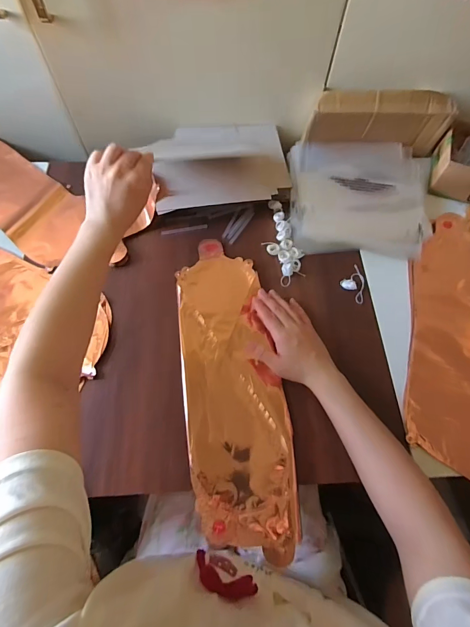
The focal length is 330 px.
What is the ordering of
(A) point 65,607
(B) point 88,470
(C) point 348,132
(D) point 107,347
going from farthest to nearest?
1. (C) point 348,132
2. (D) point 107,347
3. (B) point 88,470
4. (A) point 65,607

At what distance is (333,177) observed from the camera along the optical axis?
60.2 centimetres

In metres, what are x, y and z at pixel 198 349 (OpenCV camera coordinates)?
(-0.053, 0.052, 0.488)

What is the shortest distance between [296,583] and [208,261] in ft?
1.43

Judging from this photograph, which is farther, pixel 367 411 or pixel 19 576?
pixel 367 411

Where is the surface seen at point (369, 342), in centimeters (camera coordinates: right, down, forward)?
(20.4, 4.4, 50.7)

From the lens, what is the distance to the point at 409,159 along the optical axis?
635 mm

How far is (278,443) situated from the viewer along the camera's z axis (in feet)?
1.43

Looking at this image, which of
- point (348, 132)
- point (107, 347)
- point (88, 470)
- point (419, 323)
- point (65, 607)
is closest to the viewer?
point (65, 607)

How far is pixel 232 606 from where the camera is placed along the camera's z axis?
0.28 metres

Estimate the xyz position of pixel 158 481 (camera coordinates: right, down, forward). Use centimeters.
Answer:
(-9.6, 21.1, 41.9)

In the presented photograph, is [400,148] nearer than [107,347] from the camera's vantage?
No

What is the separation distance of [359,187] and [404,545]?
20.99 inches

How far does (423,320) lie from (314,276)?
18.7 cm

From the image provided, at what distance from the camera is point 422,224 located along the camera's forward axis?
1.888 ft

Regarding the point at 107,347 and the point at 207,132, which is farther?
the point at 207,132

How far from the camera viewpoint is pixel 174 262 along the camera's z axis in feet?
1.81

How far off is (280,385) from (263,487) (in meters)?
0.13

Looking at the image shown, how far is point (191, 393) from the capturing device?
46.3 cm

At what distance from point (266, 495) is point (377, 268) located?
0.39 m

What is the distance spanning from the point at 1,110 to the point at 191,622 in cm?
122.5

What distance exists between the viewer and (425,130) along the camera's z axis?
0.61 m

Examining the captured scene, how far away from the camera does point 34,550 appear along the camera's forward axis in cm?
21.6
